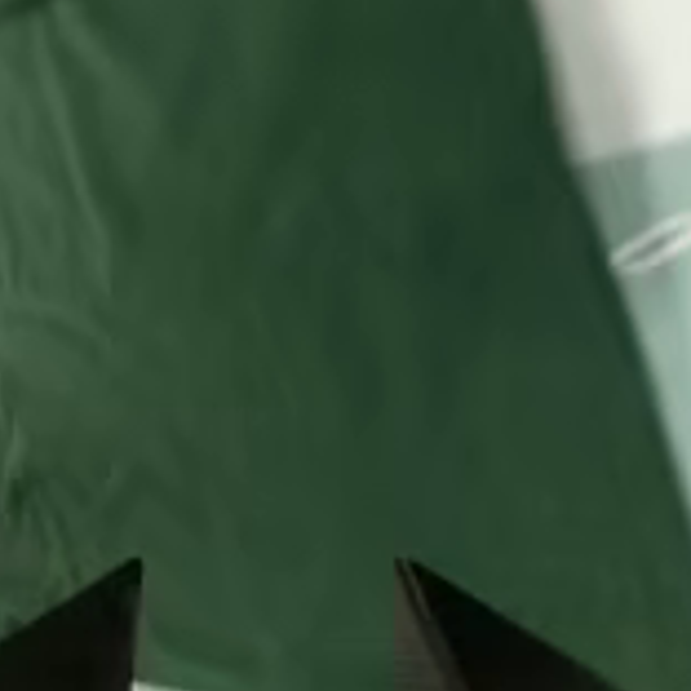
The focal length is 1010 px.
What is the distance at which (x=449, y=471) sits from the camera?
0.871ft

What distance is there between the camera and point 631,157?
206 millimetres

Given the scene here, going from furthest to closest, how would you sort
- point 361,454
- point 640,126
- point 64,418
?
1. point 64,418
2. point 361,454
3. point 640,126

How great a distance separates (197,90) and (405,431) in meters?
0.11

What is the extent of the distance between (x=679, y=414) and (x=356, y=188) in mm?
96

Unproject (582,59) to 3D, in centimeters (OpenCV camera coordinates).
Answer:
(4.6, -5.6, 20.8)

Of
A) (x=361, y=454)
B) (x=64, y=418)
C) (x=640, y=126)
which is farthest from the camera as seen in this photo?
(x=64, y=418)

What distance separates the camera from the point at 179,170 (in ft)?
1.02

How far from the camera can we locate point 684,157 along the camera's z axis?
0.20 metres

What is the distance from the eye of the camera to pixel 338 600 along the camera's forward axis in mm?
317

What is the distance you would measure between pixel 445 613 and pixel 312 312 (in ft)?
0.44

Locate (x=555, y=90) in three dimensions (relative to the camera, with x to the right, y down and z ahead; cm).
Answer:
(4.2, -5.2, 21.3)

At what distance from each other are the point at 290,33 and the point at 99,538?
0.25 meters

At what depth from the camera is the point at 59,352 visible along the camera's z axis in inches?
15.78

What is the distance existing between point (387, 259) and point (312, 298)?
33mm

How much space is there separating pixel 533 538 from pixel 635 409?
48 mm

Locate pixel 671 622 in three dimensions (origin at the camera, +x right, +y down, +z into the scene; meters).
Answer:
(0.072, 0.062, 0.230)

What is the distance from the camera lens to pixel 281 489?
322mm

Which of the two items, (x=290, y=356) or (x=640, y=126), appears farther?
(x=290, y=356)

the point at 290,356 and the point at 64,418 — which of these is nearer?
the point at 290,356

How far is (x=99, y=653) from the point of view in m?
0.15

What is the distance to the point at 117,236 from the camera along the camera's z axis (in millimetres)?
346
